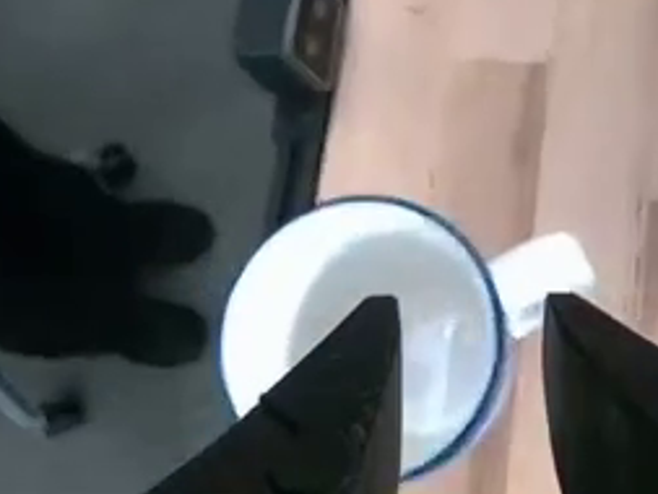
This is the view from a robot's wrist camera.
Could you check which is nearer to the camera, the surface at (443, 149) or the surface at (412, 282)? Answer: The surface at (412, 282) is nearer.
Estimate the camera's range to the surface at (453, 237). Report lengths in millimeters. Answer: Its depth is about 240 millimeters.
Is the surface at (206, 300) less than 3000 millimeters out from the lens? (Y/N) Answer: Y
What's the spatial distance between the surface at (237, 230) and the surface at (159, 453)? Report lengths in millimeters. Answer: 353 millimeters
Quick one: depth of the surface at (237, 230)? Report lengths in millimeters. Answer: The surface at (237, 230) sits about 1349 millimeters away.
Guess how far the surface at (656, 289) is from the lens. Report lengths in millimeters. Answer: It's roughly 320 millimeters from the lens.
